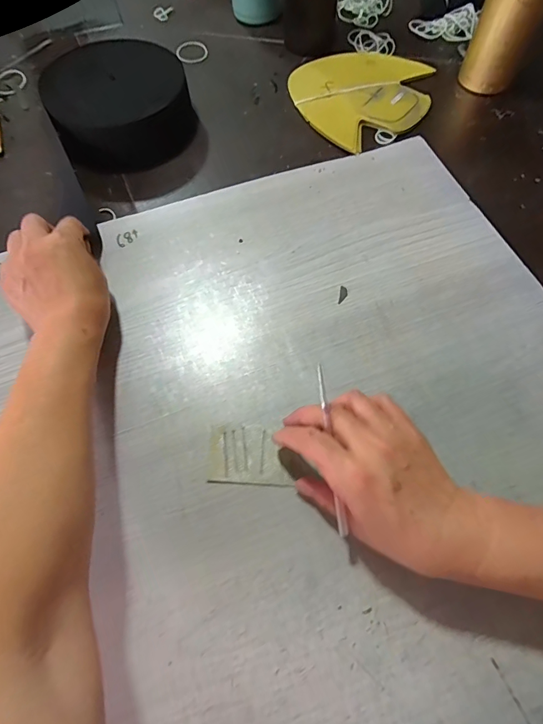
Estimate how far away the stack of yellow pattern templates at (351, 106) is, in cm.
52.5
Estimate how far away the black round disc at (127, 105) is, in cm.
48.8
